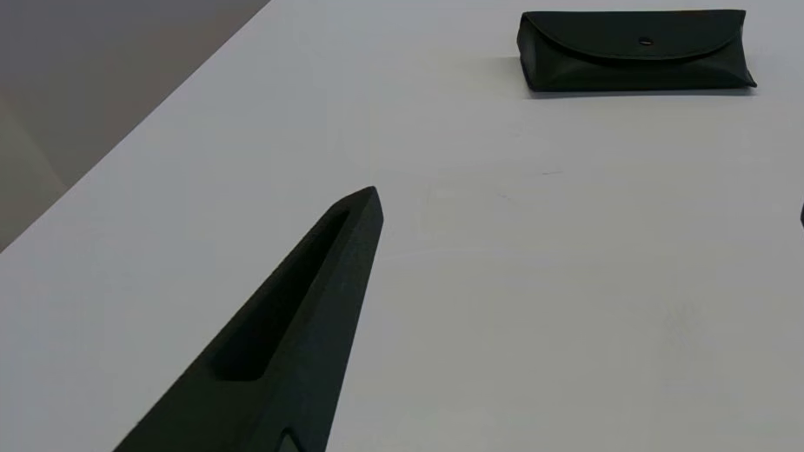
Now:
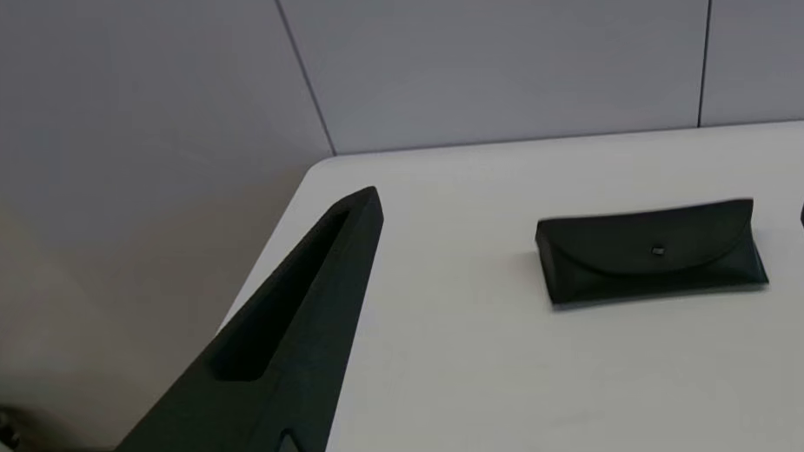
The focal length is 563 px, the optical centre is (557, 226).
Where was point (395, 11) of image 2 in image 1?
out of view
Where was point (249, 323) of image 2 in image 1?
on the gripper
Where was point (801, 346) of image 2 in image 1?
[787, 135]
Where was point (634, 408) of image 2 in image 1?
[611, 169]
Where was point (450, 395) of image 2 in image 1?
[416, 153]
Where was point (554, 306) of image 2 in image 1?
[533, 94]
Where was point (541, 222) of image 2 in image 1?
[525, 15]
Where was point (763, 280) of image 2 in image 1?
[751, 84]
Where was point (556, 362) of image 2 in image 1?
[531, 134]
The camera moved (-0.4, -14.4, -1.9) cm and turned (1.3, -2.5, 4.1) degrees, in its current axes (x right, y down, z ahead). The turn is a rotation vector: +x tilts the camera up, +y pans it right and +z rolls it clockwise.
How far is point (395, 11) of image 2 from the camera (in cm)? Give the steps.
In image 1: out of view, so can't triangulate
Depth ≈ 52.3 cm
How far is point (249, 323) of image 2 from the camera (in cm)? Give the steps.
In image 1: it moves with the camera, so can't triangulate
Depth ≈ 8.2 cm
